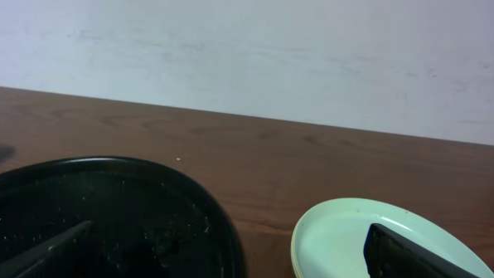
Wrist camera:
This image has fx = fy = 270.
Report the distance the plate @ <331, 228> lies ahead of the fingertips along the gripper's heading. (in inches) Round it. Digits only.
7
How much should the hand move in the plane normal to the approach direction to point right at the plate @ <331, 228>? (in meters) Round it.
0.12 right, 0.15 down
